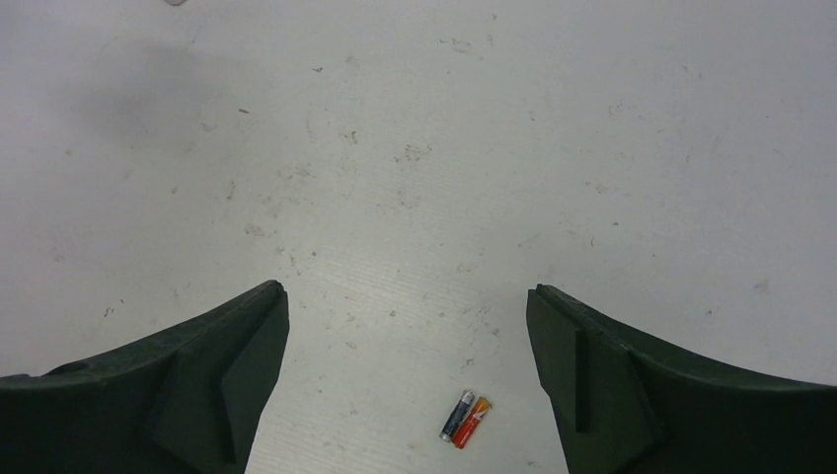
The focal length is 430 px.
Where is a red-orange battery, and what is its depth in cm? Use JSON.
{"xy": [484, 405], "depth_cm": 34.4}
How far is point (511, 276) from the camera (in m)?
0.384
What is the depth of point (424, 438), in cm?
34.6
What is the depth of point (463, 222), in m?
0.403
